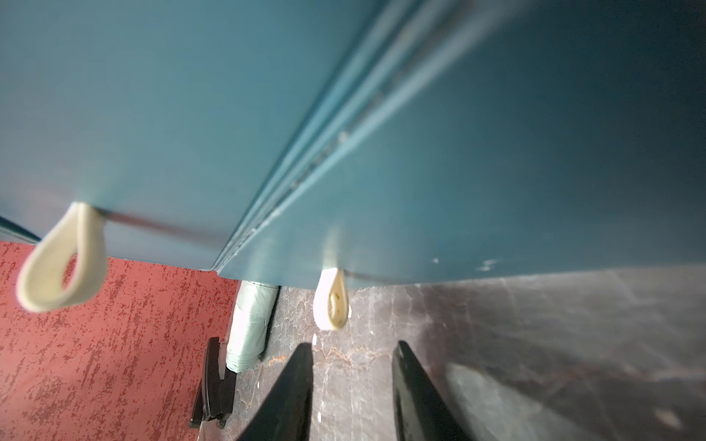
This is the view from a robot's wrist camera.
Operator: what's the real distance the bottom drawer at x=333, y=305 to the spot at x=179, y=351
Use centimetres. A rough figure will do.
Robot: 63 cm
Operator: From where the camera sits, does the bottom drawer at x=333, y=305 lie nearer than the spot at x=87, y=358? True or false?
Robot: True.
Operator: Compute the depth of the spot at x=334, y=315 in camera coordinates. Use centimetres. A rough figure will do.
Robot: I'd estimate 9 cm.
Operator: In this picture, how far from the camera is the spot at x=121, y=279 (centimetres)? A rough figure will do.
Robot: About 52 cm.
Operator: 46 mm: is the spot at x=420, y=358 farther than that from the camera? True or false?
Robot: True.
